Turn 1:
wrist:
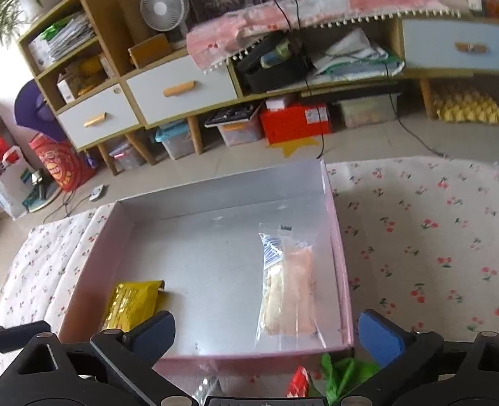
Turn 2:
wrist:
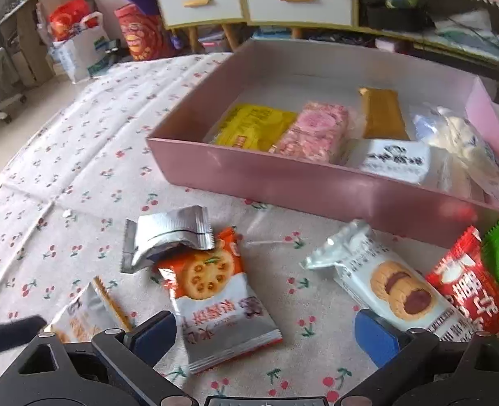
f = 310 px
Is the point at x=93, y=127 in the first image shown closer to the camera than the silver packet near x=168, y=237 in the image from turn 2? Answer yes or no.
No.
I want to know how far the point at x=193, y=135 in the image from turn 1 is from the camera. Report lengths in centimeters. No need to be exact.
112
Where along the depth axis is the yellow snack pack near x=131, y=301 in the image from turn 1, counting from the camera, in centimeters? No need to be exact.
26
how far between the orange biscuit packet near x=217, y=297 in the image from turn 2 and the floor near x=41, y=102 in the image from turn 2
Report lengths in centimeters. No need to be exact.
201
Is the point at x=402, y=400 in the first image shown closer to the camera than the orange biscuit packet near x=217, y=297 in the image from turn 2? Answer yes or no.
Yes.
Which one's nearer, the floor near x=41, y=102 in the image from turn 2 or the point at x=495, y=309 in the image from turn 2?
point at x=495, y=309 in the image from turn 2
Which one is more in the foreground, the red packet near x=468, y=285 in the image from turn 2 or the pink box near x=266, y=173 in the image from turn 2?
red packet
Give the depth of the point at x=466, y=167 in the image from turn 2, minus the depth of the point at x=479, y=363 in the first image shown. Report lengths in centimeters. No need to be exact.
10
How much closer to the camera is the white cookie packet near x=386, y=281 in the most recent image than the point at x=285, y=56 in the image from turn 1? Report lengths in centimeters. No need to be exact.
70
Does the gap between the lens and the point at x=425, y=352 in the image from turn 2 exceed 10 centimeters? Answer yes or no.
No.
